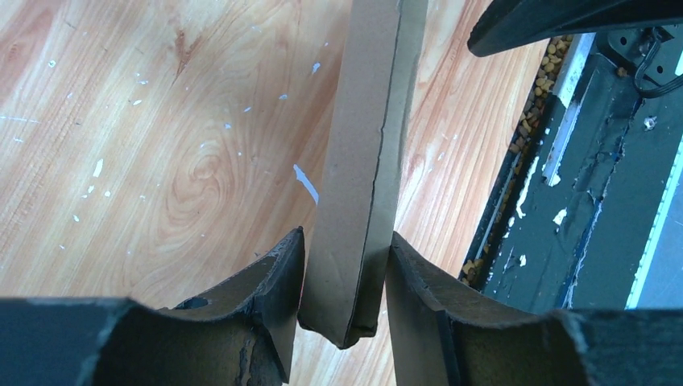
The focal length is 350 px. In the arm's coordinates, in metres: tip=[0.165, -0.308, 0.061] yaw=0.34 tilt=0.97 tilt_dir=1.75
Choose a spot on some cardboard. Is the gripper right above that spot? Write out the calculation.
Cardboard: pixel (362, 177)
Going straight down, the gripper lands at: (344, 236)
Error right in the image ~ -0.002 m
Error up in the image ~ 0.022 m
Image right, in the arm's axes = (cos(yaw), sin(yaw)) = (cos(0.34), sin(0.34)) = (0.943, 0.333)
Image up, in the arm's axes = (-sin(yaw), cos(yaw)) = (-0.333, 0.943)
Move = error right * image right + error up * image up = -0.002 * (0.943, 0.333) + 0.022 * (-0.333, 0.943) = (-0.009, 0.020) m
Goal = tip + move = (0.165, -0.308) + (-0.009, 0.020) = (0.156, -0.288) m
Distance to move = sqrt((-0.009)**2 + 0.020**2) = 0.022 m
Lined up (within 0.02 m)? 0.022 >= 0.02, so no
